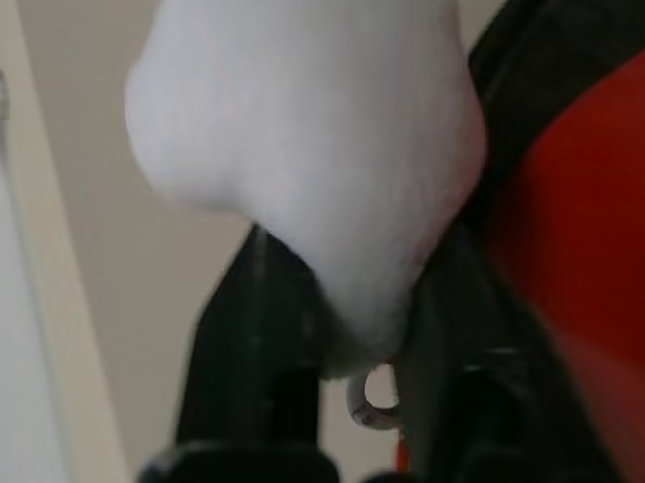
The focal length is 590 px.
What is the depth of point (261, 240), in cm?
7.1
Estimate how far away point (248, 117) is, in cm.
6.9
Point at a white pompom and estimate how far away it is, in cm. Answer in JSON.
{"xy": [303, 102], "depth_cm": 6.7}
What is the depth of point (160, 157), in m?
0.074
